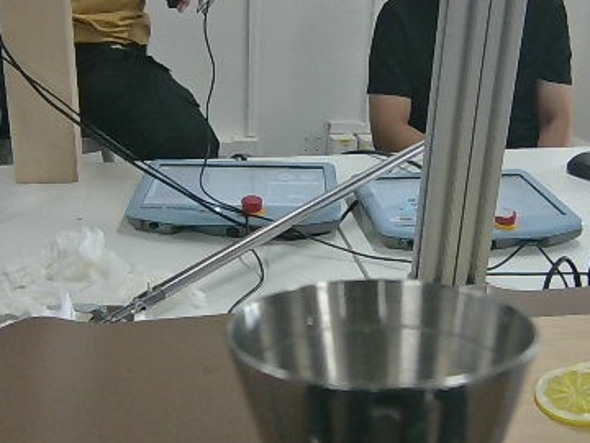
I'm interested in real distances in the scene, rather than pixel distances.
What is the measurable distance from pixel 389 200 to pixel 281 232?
20.8cm

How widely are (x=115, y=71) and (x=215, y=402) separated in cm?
108.2

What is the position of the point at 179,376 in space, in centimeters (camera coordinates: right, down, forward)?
(-8.6, 11.6, 58.1)

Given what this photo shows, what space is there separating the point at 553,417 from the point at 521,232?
536mm

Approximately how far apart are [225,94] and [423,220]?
1981 millimetres

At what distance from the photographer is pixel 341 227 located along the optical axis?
3.586ft

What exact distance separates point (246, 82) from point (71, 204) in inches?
58.69

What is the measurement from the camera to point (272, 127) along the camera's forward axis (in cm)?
263.3

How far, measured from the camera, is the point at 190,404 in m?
0.553

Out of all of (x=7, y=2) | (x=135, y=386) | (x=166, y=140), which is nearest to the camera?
(x=135, y=386)

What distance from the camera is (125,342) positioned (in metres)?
0.621

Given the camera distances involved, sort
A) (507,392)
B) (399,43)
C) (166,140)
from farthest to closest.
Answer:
(399,43), (166,140), (507,392)

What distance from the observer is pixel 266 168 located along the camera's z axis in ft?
3.982

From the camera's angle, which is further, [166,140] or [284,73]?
[284,73]

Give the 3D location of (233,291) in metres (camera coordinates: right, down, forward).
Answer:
(-0.073, 0.083, 0.914)

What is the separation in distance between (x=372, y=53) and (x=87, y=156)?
0.694 meters

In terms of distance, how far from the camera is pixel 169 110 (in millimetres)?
1425

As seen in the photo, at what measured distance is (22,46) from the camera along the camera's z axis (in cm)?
111.5

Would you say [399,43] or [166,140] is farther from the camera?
[399,43]

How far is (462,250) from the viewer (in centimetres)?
65.4

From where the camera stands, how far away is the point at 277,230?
97.6cm

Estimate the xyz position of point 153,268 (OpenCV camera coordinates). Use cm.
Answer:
(-17.3, 5.7, 94.2)

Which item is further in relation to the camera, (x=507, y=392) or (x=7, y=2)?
(x=7, y=2)
